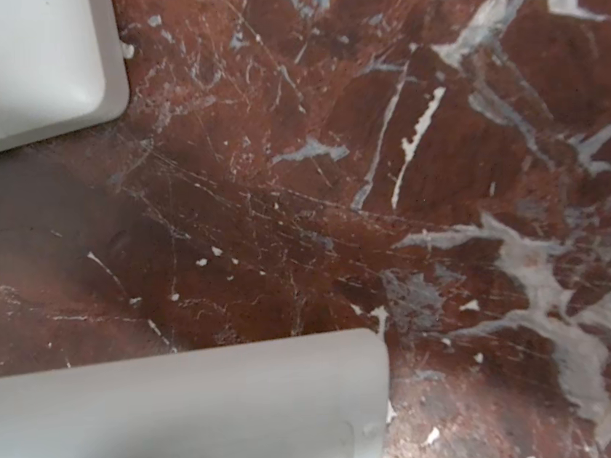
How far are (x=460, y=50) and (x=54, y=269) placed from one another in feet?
0.47

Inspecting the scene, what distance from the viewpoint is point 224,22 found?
146 millimetres

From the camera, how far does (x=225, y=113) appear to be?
0.15 metres

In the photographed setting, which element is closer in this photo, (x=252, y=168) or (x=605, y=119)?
(x=605, y=119)

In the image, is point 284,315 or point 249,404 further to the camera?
point 284,315

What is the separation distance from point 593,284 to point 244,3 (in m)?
0.12

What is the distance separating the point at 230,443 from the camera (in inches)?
4.11

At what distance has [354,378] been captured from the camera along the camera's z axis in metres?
0.12

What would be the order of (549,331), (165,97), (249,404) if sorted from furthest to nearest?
(165,97) > (549,331) > (249,404)

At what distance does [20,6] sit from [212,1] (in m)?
0.05

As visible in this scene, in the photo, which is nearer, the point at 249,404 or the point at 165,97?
the point at 249,404

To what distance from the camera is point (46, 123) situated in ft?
0.48

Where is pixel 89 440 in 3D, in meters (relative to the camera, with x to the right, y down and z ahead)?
(-0.042, 0.038, 0.093)

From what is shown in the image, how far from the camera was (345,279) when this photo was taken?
14.3cm

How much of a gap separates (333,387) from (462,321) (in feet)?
0.14

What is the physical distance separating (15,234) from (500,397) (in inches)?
6.44

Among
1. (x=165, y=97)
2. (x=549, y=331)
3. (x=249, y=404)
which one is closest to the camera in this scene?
(x=249, y=404)

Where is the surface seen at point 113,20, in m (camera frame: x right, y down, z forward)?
(-0.059, -0.059, 0.151)

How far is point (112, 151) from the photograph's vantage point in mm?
158

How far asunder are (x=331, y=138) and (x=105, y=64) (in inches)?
2.70

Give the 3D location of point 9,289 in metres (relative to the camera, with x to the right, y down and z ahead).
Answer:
(-0.105, 0.020, 0.172)

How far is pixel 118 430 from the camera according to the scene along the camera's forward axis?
9.6 centimetres

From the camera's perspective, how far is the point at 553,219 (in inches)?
5.06
